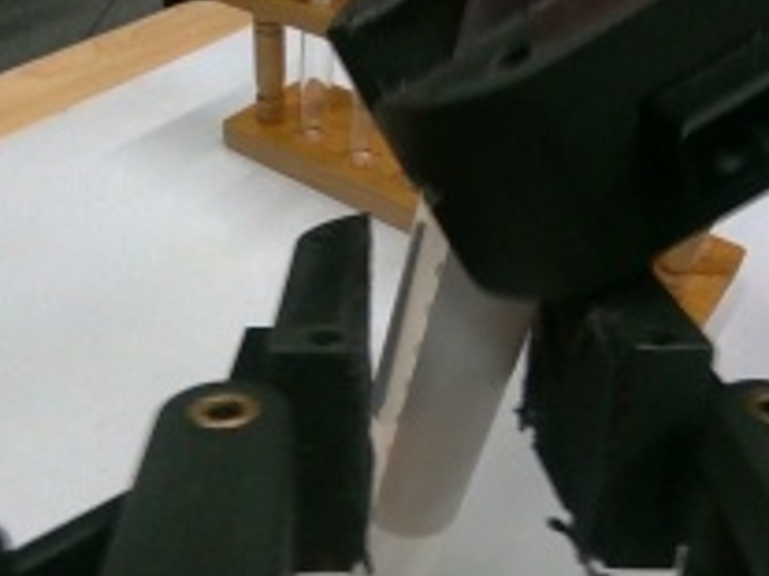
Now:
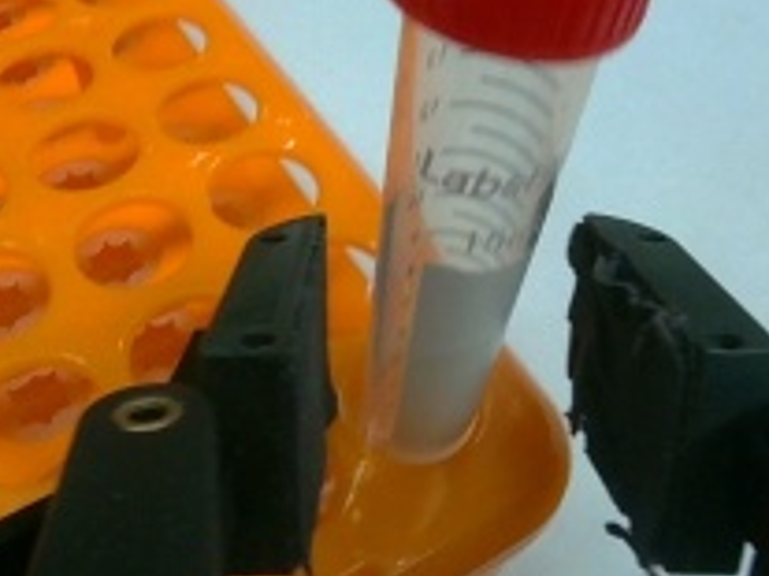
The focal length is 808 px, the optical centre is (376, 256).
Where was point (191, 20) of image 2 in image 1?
out of view
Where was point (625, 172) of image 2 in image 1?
out of view
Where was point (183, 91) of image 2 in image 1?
out of view
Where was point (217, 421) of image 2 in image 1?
on the gripper
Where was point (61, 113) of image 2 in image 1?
out of view
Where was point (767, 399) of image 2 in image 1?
on the gripper
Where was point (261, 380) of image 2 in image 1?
on the gripper
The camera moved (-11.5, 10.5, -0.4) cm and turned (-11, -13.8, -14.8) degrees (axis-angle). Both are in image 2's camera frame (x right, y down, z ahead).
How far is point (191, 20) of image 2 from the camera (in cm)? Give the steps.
Match in image 1: out of view, so can't triangulate
Depth by eye ≈ 16.2 cm
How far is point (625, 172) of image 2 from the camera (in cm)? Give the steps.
Match in image 1: out of view, so can't triangulate
Depth by eye ≈ 21.1 cm
